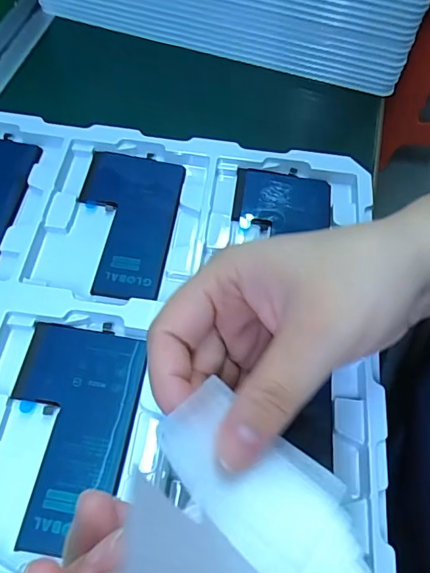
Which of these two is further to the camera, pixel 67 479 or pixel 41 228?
pixel 41 228

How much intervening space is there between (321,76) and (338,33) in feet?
0.14

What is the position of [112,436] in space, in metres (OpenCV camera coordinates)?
(-0.052, 0.076, 0.242)

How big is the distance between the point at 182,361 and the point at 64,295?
0.12m

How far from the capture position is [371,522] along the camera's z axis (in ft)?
0.74

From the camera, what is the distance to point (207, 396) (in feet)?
0.59

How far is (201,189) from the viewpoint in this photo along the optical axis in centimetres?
31.9

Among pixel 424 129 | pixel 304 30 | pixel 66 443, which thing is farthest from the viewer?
pixel 424 129

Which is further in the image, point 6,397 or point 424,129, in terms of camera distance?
point 424,129

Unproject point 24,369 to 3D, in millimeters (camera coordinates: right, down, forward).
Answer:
(-104, 45, 259)

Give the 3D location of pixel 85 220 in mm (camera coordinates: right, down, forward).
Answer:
(-84, -43, 308)

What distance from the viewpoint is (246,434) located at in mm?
163

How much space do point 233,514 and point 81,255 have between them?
0.623 feet

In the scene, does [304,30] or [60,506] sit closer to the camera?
[60,506]

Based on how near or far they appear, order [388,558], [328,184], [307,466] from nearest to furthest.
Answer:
[307,466], [388,558], [328,184]

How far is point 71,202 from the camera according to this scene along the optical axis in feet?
1.02

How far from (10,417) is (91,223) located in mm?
128

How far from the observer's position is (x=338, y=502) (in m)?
0.17

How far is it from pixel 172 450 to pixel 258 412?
32 mm

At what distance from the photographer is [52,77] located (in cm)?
52.4

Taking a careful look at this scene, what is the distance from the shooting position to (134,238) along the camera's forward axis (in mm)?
300

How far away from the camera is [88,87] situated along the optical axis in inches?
21.16

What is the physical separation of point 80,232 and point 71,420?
0.391 feet
